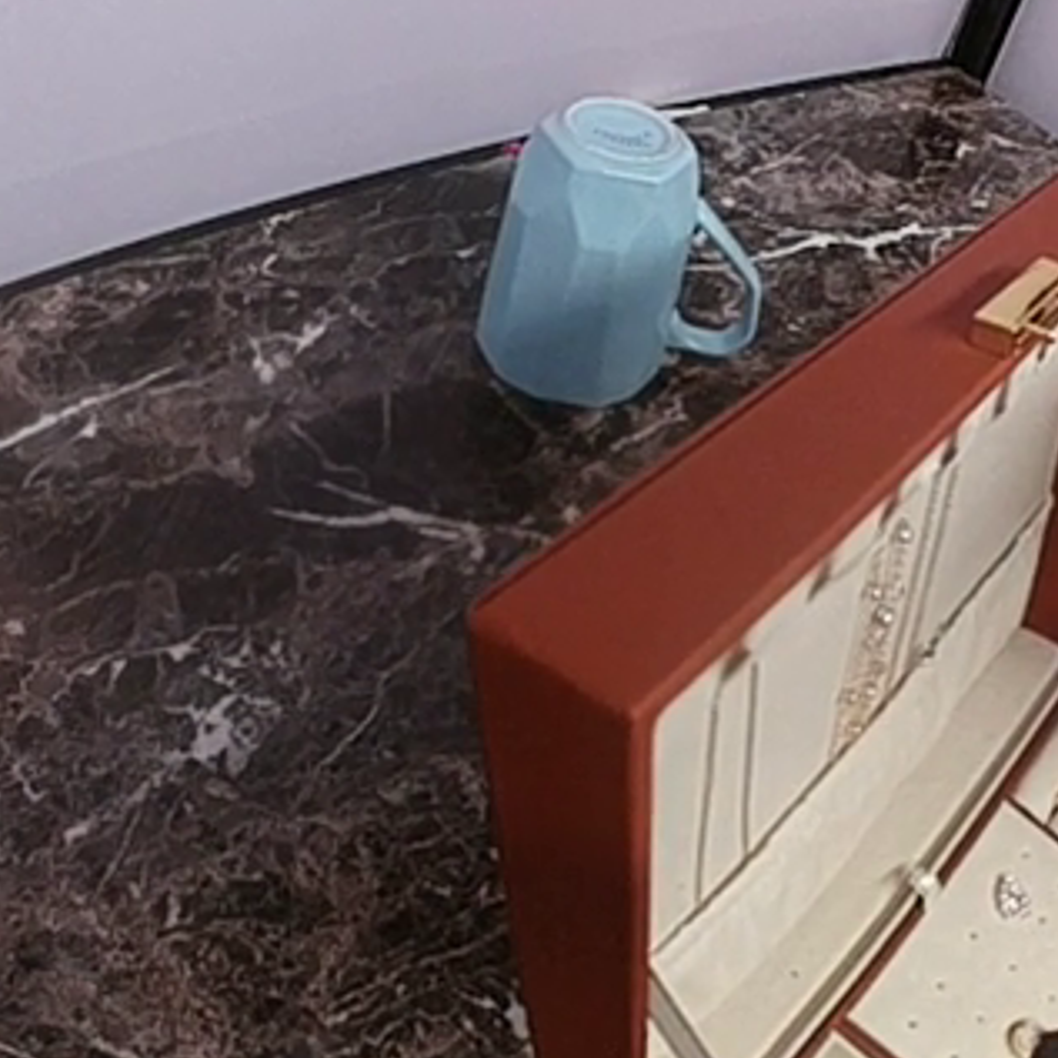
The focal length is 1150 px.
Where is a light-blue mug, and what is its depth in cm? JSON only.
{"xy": [605, 211], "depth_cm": 41.5}
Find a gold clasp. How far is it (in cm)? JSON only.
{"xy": [1042, 295], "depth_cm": 19.7}
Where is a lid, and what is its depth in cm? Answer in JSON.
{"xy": [652, 642], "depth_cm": 13.9}
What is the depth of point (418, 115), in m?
0.581
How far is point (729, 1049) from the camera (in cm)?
25.3
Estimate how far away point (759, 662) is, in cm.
19.9
